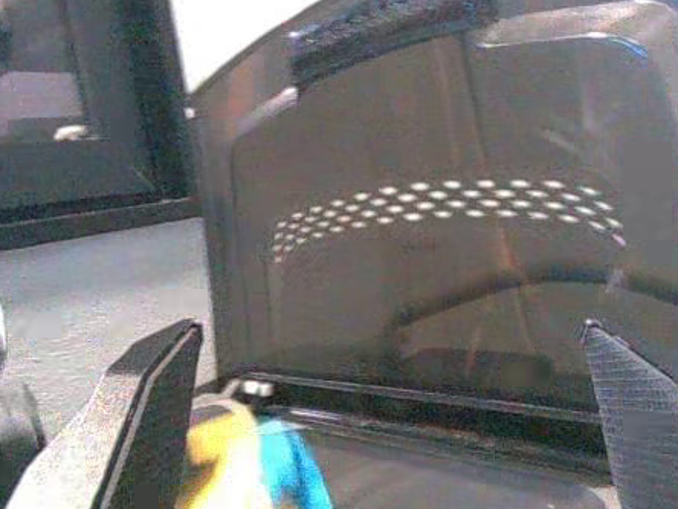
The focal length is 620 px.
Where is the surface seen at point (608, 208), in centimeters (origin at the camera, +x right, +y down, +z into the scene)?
(14.5, -2.5, 32.8)

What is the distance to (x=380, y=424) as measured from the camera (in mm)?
430

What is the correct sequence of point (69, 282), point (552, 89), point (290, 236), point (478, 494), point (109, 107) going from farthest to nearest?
point (109, 107) → point (69, 282) → point (290, 236) → point (478, 494) → point (552, 89)

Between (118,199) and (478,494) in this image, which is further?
(118,199)

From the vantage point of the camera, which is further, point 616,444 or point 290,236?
point 290,236

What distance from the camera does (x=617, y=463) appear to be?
3.91 inches

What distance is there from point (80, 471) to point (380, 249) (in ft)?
1.22

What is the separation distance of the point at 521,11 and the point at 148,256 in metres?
0.47

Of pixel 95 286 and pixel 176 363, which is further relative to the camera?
pixel 95 286

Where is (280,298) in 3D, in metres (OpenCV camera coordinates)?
(-0.048, 0.036, 0.502)

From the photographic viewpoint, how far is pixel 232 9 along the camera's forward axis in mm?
640

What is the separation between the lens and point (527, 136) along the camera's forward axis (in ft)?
1.14

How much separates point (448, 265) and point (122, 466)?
34.9 centimetres

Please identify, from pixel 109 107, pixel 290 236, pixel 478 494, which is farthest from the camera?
pixel 109 107

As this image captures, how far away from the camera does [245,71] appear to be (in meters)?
0.48

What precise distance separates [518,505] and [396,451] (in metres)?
0.09

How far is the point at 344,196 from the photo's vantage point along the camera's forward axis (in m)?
0.44

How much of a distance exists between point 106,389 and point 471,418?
34.4cm

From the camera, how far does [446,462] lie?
0.39 metres

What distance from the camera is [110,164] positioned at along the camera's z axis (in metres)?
0.66

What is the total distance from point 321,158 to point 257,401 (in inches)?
8.00

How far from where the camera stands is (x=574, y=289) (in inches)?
13.93

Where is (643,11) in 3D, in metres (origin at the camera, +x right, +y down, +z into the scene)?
(0.148, -0.118, 0.296)
